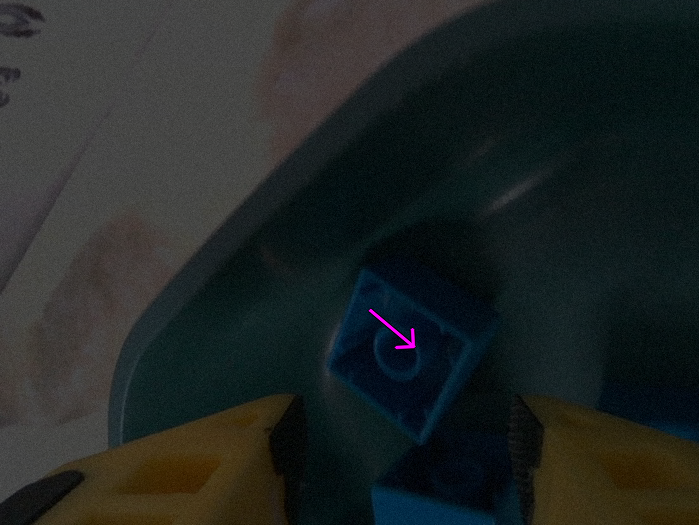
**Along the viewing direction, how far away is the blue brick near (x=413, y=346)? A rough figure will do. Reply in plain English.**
The distance between the lens and the blue brick near (x=413, y=346) is 125 mm.

